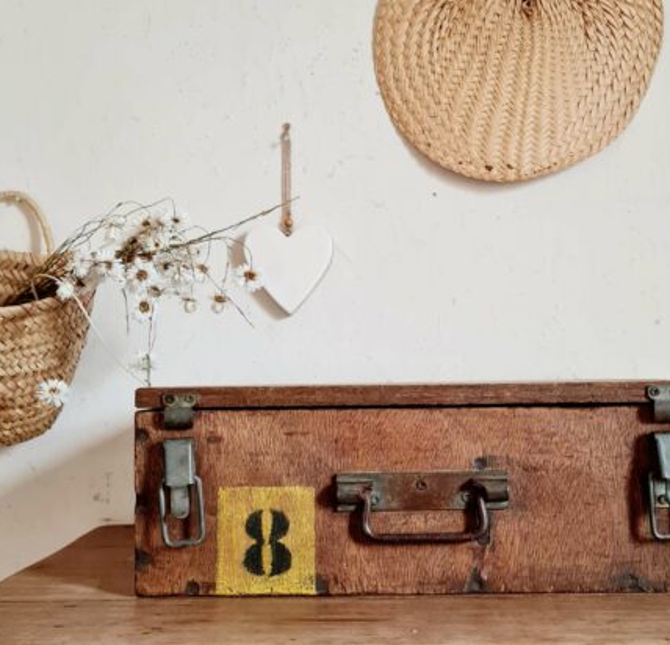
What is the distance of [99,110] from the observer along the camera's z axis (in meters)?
1.48

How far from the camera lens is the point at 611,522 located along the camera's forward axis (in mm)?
923

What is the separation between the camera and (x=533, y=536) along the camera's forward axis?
927mm

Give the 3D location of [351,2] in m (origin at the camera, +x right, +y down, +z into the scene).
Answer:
(0.03, -0.56, 1.47)

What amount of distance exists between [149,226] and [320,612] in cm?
61

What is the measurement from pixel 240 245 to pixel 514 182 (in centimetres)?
49

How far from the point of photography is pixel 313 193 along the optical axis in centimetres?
145

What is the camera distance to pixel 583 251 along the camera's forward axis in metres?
1.43

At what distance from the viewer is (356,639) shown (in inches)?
30.1

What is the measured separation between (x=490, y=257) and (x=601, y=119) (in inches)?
11.9

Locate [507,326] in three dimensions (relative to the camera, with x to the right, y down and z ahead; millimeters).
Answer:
(304, 7, 1426)

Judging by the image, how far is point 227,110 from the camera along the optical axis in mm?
1467

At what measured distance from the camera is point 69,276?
1.22 metres

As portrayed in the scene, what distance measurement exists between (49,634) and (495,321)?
2.94 ft

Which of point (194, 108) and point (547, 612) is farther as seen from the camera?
point (194, 108)

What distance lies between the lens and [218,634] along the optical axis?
2.58ft

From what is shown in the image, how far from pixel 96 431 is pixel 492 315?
0.73 metres

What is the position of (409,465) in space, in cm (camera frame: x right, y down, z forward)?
(9, 17, 94)

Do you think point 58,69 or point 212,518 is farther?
point 58,69

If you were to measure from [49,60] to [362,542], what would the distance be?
1058 mm
